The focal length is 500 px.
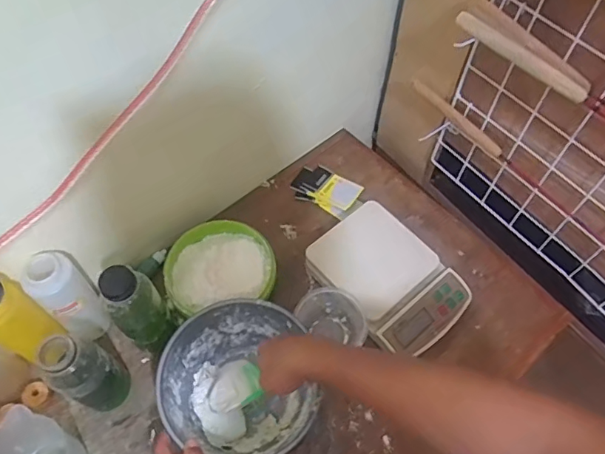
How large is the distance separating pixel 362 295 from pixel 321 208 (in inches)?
7.40

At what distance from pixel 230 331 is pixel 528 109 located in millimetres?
509

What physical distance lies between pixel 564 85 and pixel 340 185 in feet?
1.26

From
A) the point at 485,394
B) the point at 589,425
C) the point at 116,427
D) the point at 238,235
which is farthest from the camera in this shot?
the point at 238,235

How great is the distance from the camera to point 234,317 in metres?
0.68

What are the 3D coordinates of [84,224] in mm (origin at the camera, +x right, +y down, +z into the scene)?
(-295, -4, 676)

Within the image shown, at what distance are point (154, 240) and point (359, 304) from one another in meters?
0.34

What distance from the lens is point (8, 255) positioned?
0.60 meters

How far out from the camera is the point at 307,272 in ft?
2.58

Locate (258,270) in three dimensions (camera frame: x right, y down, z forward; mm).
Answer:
(-64, 64, 726)

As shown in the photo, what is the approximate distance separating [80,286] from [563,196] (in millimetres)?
660

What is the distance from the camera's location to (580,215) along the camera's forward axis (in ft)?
2.30

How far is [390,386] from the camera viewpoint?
0.41 m

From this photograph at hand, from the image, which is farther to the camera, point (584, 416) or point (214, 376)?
point (214, 376)

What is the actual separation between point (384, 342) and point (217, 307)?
0.24 meters

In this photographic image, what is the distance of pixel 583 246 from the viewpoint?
2.362ft

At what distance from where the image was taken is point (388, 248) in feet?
2.44

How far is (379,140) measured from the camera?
1020 mm

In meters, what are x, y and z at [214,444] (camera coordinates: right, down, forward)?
(-0.114, 0.280, 0.644)

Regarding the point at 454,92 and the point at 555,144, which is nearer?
the point at 555,144

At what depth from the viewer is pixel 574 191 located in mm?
691

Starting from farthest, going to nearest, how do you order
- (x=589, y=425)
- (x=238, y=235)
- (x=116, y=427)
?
1. (x=238, y=235)
2. (x=116, y=427)
3. (x=589, y=425)

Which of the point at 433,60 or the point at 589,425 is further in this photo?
the point at 433,60
